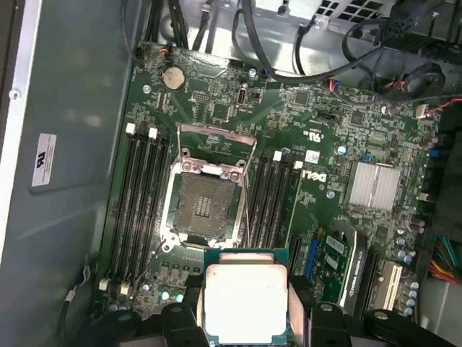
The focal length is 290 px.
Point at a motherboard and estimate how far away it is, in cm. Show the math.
Position in the image: (236, 158)
Edge pixels: (113, 178), (425, 216)
Apparent span = √((425 − 113)² + (216 − 178)²) = 314 px
True span ≈ 31.6 cm
Depth = focal length × true span ÷ apparent span = 290 × 31.6 ÷ 314 = 29.2 cm
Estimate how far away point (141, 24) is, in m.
0.27
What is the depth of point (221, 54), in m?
0.29
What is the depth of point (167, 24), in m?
0.28
